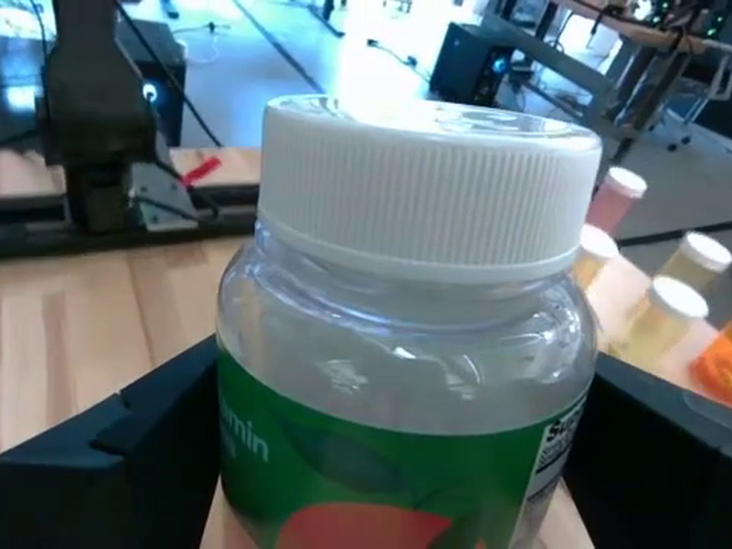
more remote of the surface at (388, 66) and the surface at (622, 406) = the surface at (388, 66)
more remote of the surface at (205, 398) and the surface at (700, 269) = the surface at (700, 269)
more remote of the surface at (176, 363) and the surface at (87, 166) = the surface at (87, 166)
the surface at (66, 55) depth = 35 cm
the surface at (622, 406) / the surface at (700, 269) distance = 27 cm
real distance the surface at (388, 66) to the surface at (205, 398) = 390 cm
